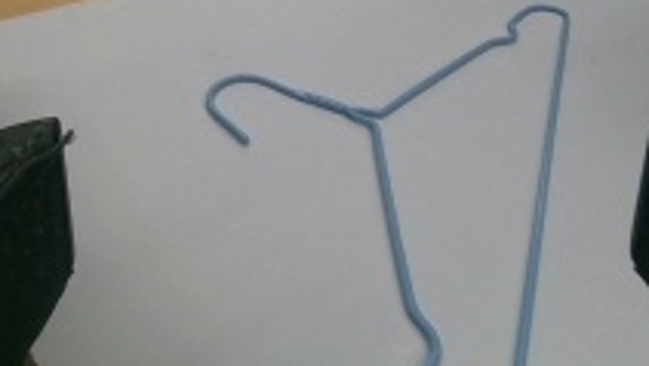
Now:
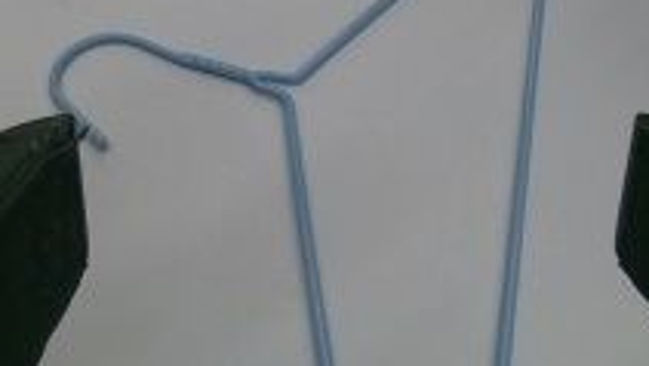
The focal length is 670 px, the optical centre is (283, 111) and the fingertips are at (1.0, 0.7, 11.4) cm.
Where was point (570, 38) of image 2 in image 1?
[582, 107]
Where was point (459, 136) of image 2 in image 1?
[499, 161]
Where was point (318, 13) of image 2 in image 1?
[395, 75]
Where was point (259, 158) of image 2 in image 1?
[354, 161]
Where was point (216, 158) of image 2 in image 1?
[325, 157]
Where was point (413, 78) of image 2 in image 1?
[465, 121]
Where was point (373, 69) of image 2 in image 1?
[436, 113]
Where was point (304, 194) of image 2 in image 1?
[388, 185]
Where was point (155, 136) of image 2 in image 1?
[281, 140]
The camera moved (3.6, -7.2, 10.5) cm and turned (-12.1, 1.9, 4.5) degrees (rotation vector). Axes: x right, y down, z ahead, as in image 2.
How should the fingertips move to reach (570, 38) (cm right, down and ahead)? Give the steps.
Match in image 1: (582, 107)
Lens distortion: small
With the camera's turn undone = (582, 107) rotated by (12.1, -1.9, -4.5) degrees = (557, -59)
Parallax in y = -59 − 38 = -97 px
Pixels from centre = -59 − 111 = -170 px
Depth = (focal length × move down − pixels from centre × move ahead) / parallax = (670 × (-7.2) − (-170) × 10.5) / (-97) = (-4824 − (-1785)) / (-97) = -3039 / (-97) = 31.3 cm
Right of the camera = (x − centre x) × depth / focal length = (570 − 283) × 31.3 / 670 = 13.4 cm
Down from the camera = (y − centre y) × depth / focal length = (38 − 111) × 31.3 / 670 = -3.4 cm
From the fingertips = (right, down, depth) − fingertips = (13.4, -3.4, 31.3) − (1.0, 0.7, 11.4) = (12.4, -4.1, 19.9) cm
Would closing now pinch that exact spot? no
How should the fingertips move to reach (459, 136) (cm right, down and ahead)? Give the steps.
Match in image 1: (499, 161)
Lens distortion: small
With the camera's turn undone = (499, 161) rotated by (12.1, -1.9, -4.5) degrees = (474, 3)
Parallax in y = 3 − 136 = -133 px
Pixels from centre = 3 − 111 = -108 px
Depth = (focal length × move down − pixels from centre × move ahead) / parallax = (670 × (-7.2) − (-108) × 10.5) / (-133) = (-4824 − (-1134)) / (-133) = -3690 / (-133) = 27.7 cm
Right of the camera = (x − centre x) × depth / focal length = (459 − 283) × 27.7 / 670 = 7.3 cm
Down from the camera = (y − centre y) × depth / focal length = (136 − 111) × 27.7 / 670 = 1.0 cm
From the fingertips = (right, down, depth) − fingertips = (7.3, 1.0, 27.7) − (1.0, 0.7, 11.4) = (6.3, 0.3, 16.3) cm
Would closing now pinch that exact spot? no
